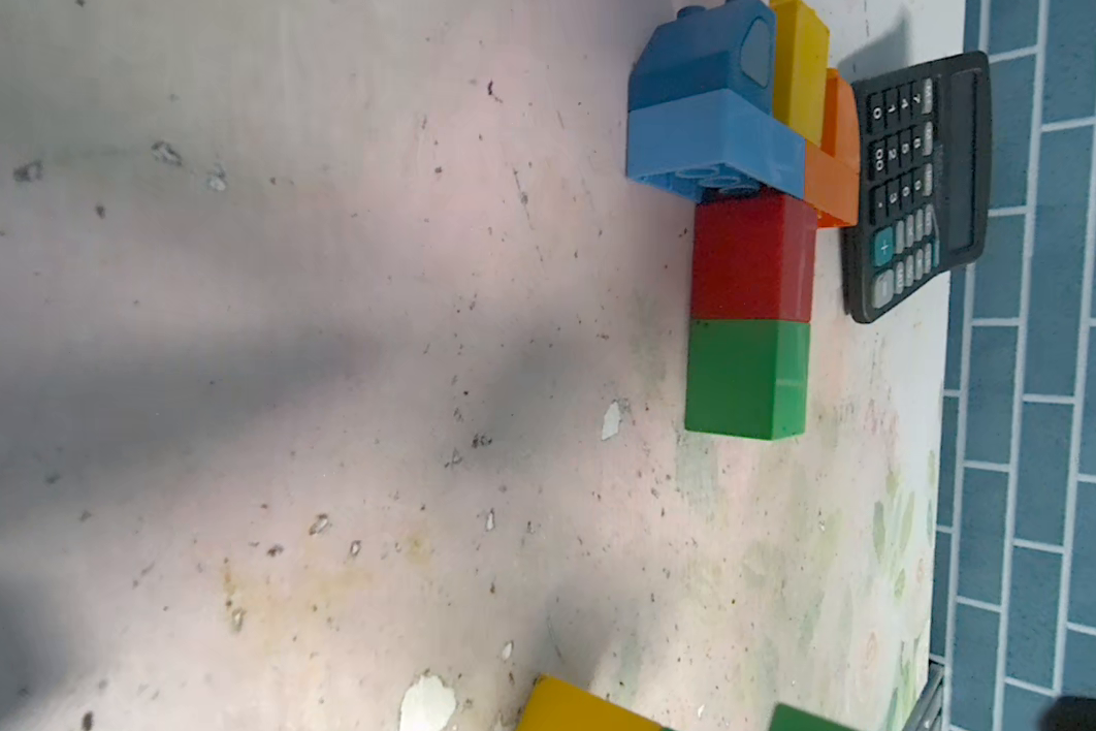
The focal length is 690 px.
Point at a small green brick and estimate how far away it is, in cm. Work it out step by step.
Location: (746, 356)
Edges: (688, 375), (807, 381)
Span in the image = √((807 - 688)² + (381 - 375)²) = 119 px
Actual span ≈ 4.1 cm
Distance = focal length · actual span / span in the image = 690 · 4.1 / 119 = 23.8 cm
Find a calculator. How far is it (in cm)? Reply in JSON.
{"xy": [925, 107], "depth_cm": 38.7}
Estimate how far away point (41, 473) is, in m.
0.104
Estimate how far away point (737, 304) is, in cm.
23.8
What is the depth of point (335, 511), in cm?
14.3
